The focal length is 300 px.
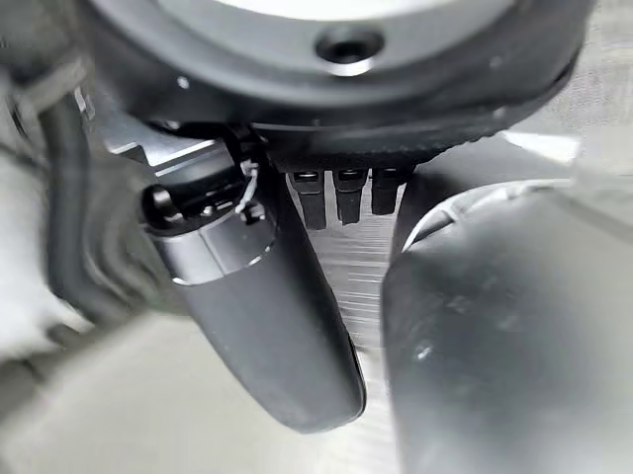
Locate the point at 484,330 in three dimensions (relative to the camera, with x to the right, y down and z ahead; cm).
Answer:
(5.1, 2.5, 8.9)

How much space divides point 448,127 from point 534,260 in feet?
0.216

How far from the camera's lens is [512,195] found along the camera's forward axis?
0.390 feet

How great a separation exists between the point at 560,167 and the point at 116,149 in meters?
0.172

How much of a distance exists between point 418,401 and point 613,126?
645 millimetres

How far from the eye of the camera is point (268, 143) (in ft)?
0.215

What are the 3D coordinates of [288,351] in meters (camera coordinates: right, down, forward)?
(-0.008, 0.030, 0.086)

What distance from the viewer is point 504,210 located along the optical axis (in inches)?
4.65

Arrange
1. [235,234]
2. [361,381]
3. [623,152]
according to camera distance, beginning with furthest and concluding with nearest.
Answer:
[623,152]
[361,381]
[235,234]

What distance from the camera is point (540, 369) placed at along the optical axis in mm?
75

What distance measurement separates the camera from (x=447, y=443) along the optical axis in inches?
3.01

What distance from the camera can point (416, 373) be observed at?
9.4cm

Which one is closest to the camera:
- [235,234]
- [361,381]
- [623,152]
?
[235,234]

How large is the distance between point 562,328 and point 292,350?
7.4 cm

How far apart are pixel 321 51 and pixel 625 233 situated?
4.36 inches

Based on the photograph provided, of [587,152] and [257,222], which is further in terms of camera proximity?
[587,152]

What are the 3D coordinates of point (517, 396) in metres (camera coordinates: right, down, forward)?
(0.050, 0.037, 0.074)

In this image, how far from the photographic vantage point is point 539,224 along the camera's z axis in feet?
0.351

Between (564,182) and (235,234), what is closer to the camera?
(235,234)

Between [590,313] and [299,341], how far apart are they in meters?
0.080

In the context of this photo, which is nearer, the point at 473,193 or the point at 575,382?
the point at 575,382

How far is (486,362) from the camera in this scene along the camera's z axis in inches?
3.27

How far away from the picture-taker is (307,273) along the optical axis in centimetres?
7.9
